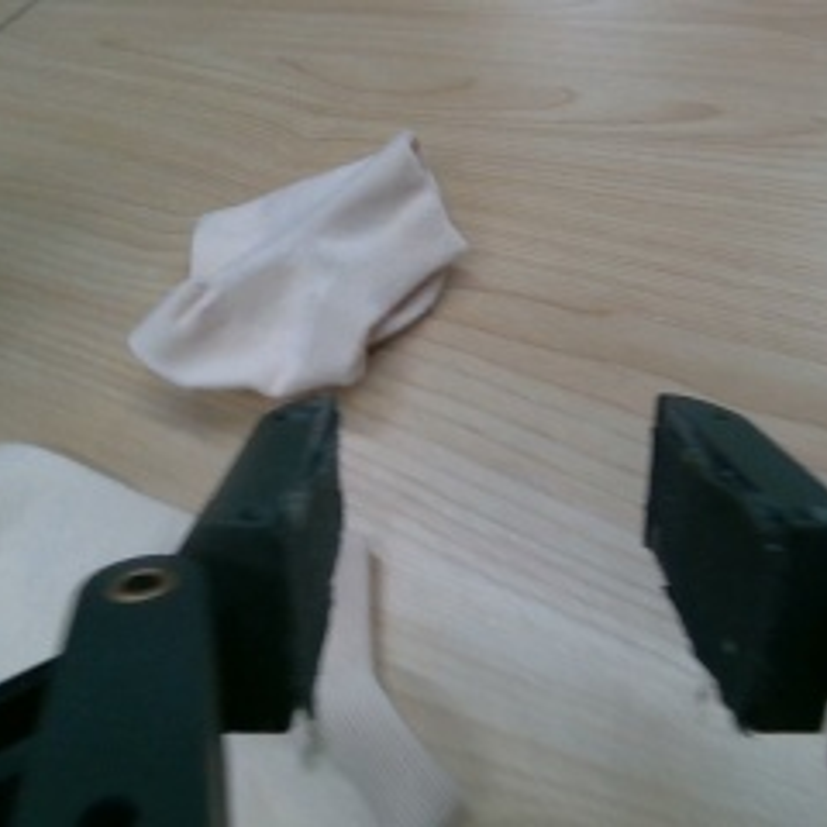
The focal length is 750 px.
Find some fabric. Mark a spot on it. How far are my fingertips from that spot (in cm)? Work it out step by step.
Where the fingertips would meet: at (495, 456), depth ≈ 11.2 cm
Fabric: at (318, 263), depth ≈ 22.3 cm
Forward = object depth - fingertip depth = 22.3 - 11.2 = 11.1 cm
Right of the fingertips ≈ -4.4 cm
Down from the fingertips ≈ -5.1 cm
Total distance = sqrt(forward^2 + right^2 + down^2) = sqrt(11.1^2 + (-4.4)^2 + (-5.1)^2) = 13.0 cm
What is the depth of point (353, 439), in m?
0.202
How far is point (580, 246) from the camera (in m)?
0.226
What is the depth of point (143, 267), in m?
0.265
